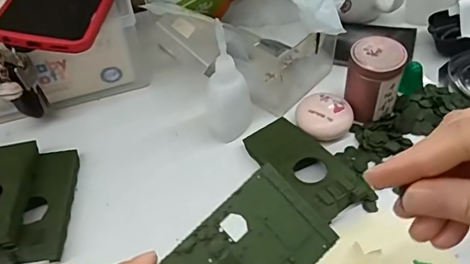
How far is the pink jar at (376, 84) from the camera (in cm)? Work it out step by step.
Edge pixels: (378, 35), (366, 123)
Real span: about 7.7 cm
Span in pixels = sqrt((378 - 366)^2 + (123 - 35)^2) = 89 px
Focal length: about 450 px
Distance from the camera = focal length * real span / span in pixels = 450 * 7.7 / 89 = 38.9 cm
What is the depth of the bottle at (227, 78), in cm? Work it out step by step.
Edge pixels: (217, 19), (229, 142)
Real span: about 10.3 cm
Span in pixels = sqrt((229 - 217)^2 + (142 - 19)^2) = 124 px
Distance from the camera = focal length * real span / span in pixels = 450 * 10.3 / 124 = 37.4 cm
